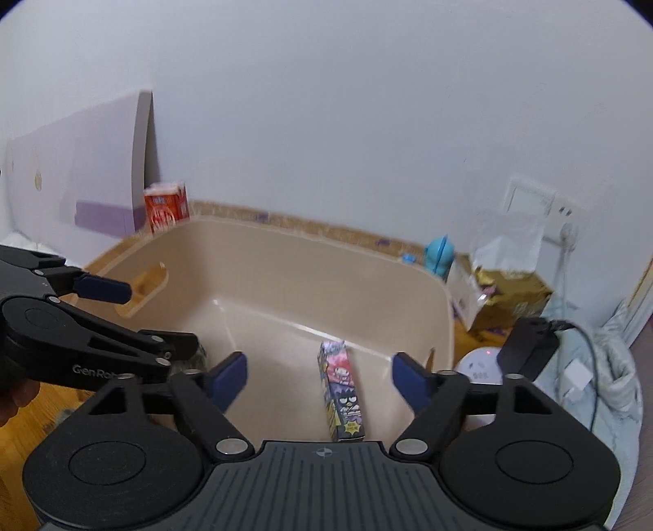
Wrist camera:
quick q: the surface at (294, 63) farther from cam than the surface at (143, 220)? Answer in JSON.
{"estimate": false}
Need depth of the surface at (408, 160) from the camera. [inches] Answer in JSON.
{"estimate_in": 18.5}
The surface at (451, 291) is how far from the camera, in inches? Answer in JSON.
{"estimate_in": 16.3}
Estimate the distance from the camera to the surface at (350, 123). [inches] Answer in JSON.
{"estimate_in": 18.4}
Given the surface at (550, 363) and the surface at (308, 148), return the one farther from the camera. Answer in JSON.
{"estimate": "surface at (308, 148)"}
